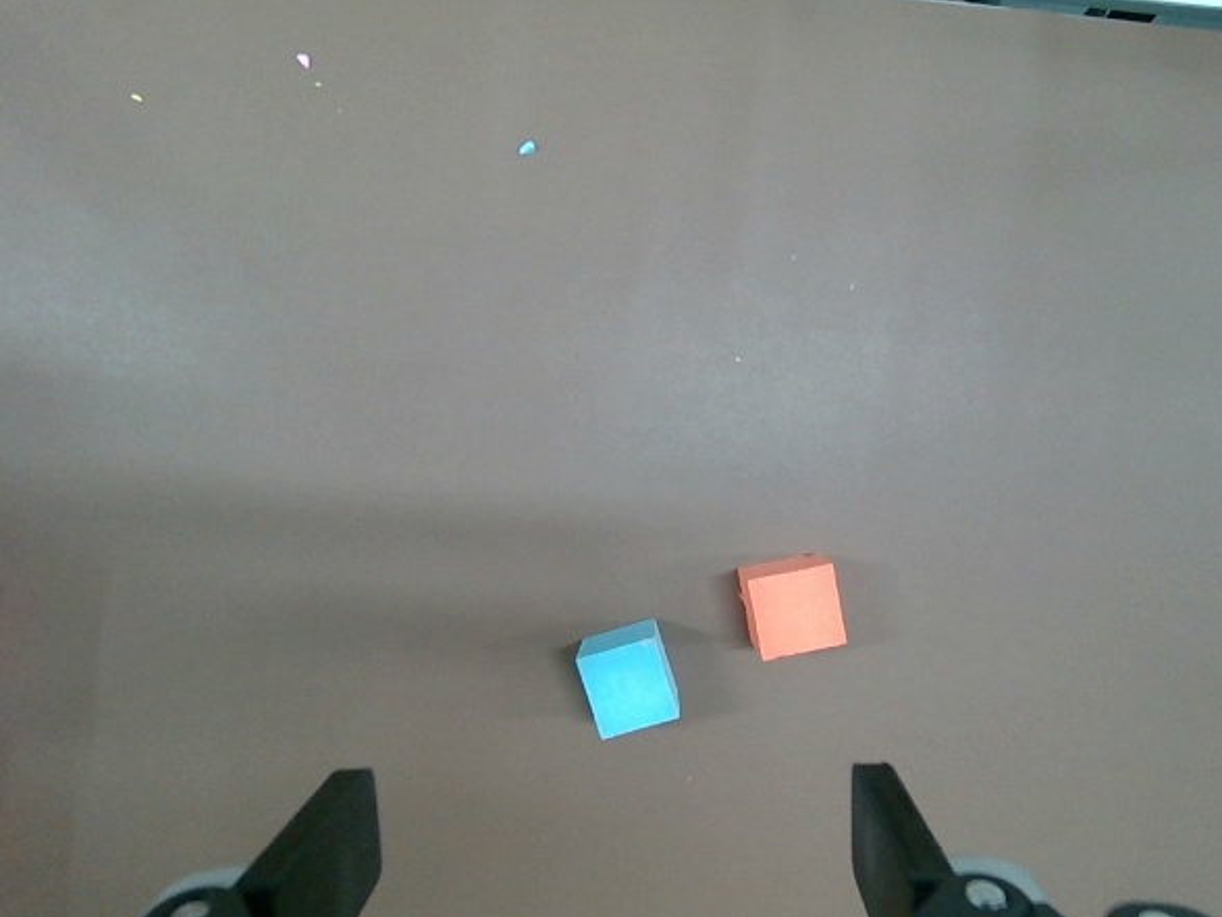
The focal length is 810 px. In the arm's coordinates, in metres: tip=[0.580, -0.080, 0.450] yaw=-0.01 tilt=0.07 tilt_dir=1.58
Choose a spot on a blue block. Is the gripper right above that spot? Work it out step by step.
Blue block: at (626, 672)
Where the gripper would land: (651, 531)
Error right in the image ≈ -0.017 m
Error up in the image ≈ -0.093 m
Image right, in the arm's axes = (cos(yaw), sin(yaw)) = (cos(-0.01), sin(-0.01)) = (1.000, -0.010)
Image up, in the arm's axes = (-sin(yaw), cos(yaw)) = (0.010, 1.000)
Move = error right · image right + error up · image up = -0.017 · (1.000, -0.010) + (-0.093) · (0.010, 1.000) = (-0.018, -0.093) m
New position = tip + move = (0.580, -0.080) + (-0.018, -0.093) = (0.562, -0.173) m
Length of the move = √((-0.018)² + (-0.093)²) = 0.095 m
Lined up (within 0.02 m)? 0.095 ≥ 0.02, so no
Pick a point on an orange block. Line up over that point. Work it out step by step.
Orange block: at (792, 595)
Where the gripper would land: (651, 531)
Error right in the image ≈ 0.099 m
Error up in the image ≈ -0.040 m
Image right, in the arm's axes = (cos(yaw), sin(yaw)) = (cos(-0.01), sin(-0.01)) = (1.000, -0.010)
Image up, in the arm's axes = (-sin(yaw), cos(yaw)) = (0.010, 1.000)
Move = error right · image right + error up · image up = 0.099 · (1.000, -0.010) + (-0.040) · (0.010, 1.000) = (0.099, -0.041) m
New position = tip + move = (0.580, -0.080) + (0.099, -0.041) = (0.679, -0.121) m
Length of the move = √(0.099² + (-0.041)²) = 0.107 m
Lined up to begin with (within 0.02 m)? 0.107 ≥ 0.02, so no
